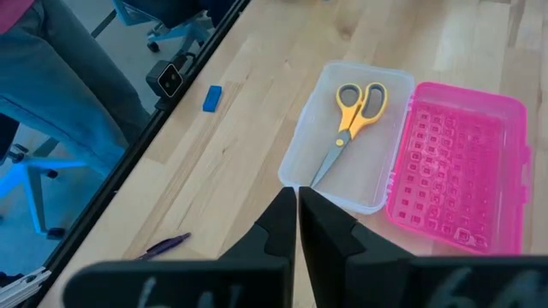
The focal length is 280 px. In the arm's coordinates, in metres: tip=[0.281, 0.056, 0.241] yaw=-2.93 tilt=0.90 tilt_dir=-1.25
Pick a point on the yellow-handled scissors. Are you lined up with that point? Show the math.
Yellow-handled scissors: at (350, 116)
Spot straight below the gripper: (309, 277)
Error right in the image ≈ 0.073 m
Error up in the image ≈ 0.215 m
Image right, in the arm's axes = (cos(yaw), sin(yaw)) = (cos(-2.93), sin(-2.93)) = (-0.978, -0.210)
Image up, in the arm's axes = (-sin(yaw), cos(yaw)) = (0.210, -0.978)
Move = error right × image right + error up × image up = 0.073 × (-0.978, -0.210) + 0.215 × (0.210, -0.978) = (-0.026, -0.226) m
New position = tip + move = (0.281, 0.056) + (-0.026, -0.226) = (0.255, -0.170) m
Length of the move = √((-0.026)² + (-0.226)²) = 0.227 m
Lined up (within 0.02 m)? 0.227 ≥ 0.02, so no
